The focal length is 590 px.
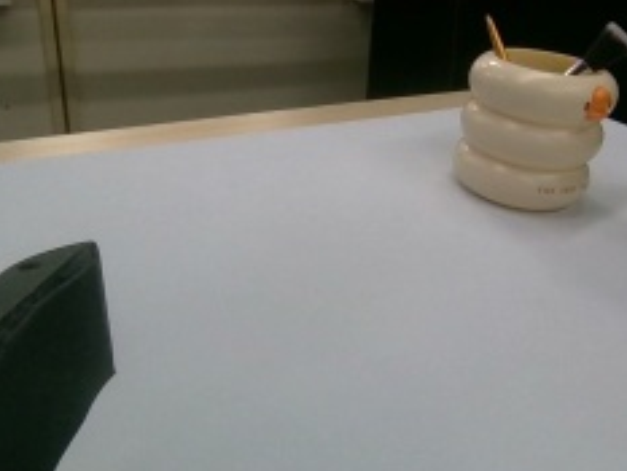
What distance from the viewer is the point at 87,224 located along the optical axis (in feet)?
1.134

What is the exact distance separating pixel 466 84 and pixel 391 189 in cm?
125.0

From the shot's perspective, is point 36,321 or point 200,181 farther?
point 200,181

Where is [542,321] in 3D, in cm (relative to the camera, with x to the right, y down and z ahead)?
(12.0, 4.5, 30.2)

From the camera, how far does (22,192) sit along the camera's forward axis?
0.373 meters

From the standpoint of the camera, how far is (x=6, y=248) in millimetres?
316

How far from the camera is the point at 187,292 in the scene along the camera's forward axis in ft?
0.974

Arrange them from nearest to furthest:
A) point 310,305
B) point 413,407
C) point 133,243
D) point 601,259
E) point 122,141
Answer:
point 413,407 → point 310,305 → point 133,243 → point 601,259 → point 122,141

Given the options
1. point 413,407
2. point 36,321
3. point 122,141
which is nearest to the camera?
point 36,321

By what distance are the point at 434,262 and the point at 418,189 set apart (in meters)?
0.101

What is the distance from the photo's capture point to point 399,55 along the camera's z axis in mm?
1514

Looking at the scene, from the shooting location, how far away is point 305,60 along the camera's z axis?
1801mm

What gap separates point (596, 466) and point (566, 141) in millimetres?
230

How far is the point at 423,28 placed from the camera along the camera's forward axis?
1.496 m

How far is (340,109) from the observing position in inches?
25.90

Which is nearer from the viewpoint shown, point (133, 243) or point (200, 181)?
point (133, 243)

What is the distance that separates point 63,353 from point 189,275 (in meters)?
0.236

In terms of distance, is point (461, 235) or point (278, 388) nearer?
point (278, 388)

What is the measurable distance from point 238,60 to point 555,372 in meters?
1.544

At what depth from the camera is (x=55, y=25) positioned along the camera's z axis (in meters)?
1.356

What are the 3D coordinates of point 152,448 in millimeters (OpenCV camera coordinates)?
(-58, 77, 214)

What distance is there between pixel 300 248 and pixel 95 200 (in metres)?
0.137

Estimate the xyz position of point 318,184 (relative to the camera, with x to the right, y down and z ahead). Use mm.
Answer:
(4, -37, 426)
